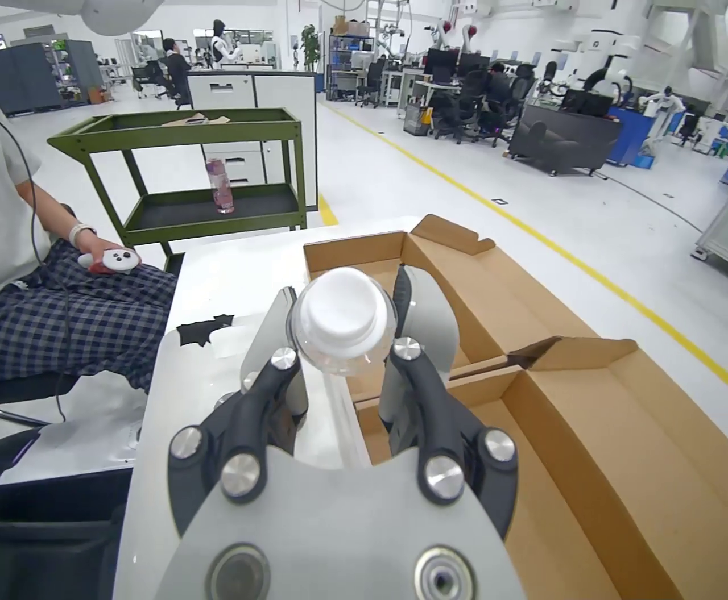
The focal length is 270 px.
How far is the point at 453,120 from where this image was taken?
13.473 feet

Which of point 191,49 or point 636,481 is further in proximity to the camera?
point 191,49

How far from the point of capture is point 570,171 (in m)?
3.355

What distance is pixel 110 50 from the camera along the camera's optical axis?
4.511 metres

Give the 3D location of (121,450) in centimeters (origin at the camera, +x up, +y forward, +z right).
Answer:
(-31.1, 50.4, -45.8)

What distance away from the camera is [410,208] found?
2215 mm

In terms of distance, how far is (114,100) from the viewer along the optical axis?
15.003 ft

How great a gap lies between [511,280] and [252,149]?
185.6cm

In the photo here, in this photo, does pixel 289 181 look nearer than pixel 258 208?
No

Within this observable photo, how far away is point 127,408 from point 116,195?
7.282 ft

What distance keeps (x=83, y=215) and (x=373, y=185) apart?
2348 mm

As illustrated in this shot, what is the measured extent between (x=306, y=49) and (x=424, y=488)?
7279mm

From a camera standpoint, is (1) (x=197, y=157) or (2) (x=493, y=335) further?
(1) (x=197, y=157)

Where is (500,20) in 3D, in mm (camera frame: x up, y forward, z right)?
(5811, 5252, 3113)

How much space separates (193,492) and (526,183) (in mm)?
3616

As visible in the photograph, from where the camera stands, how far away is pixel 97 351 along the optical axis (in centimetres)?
52.3

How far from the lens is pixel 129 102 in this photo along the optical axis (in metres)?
4.500

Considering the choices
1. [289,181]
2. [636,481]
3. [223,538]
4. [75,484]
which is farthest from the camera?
[289,181]

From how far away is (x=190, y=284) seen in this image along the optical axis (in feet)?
1.746

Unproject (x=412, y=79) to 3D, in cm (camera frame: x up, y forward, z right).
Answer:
(371.0, 455.7, 99.4)

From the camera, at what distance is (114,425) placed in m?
0.546

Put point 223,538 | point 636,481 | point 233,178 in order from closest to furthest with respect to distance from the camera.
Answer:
point 223,538
point 636,481
point 233,178

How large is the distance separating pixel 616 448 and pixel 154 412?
0.484 m
